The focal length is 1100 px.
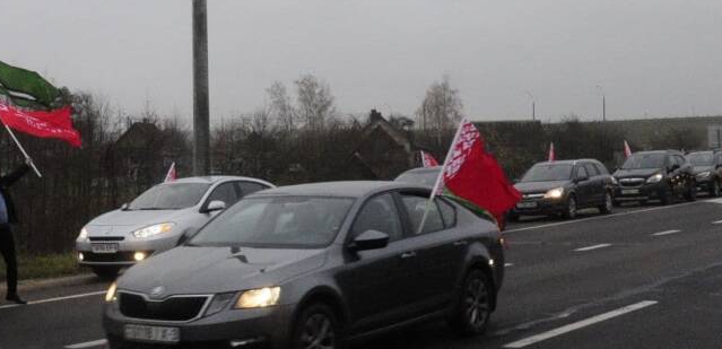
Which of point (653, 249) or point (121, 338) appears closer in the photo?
point (121, 338)

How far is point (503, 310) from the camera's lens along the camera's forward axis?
38.4 feet

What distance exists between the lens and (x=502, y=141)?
4460 centimetres

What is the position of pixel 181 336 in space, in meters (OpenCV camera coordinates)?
(-1.21, 1.09, 7.42)

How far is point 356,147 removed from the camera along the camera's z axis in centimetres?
3176

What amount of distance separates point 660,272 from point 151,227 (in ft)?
23.3

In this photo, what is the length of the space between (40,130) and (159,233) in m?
2.18

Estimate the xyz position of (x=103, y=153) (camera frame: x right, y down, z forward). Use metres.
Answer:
(-5.23, -0.44, 22.34)

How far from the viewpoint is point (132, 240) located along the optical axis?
15.3 metres

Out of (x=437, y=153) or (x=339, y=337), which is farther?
(x=437, y=153)

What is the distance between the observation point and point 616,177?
34432 mm

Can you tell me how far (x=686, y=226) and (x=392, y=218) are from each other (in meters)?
16.8

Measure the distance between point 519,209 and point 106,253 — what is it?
15.0 m

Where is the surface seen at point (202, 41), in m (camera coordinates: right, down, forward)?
(-2.68, -2.26, 18.62)

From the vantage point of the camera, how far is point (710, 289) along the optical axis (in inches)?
512

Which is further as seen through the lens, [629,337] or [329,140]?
[329,140]

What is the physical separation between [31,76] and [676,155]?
2513 cm

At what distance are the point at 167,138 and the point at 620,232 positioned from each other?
32.8ft

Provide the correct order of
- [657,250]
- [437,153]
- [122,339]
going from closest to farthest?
[122,339], [657,250], [437,153]

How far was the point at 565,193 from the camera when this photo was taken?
28.3 meters

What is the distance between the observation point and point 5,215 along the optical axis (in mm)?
12891

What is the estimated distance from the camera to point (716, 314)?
11040 millimetres

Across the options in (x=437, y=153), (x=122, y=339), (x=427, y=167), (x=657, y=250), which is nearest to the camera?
(x=122, y=339)
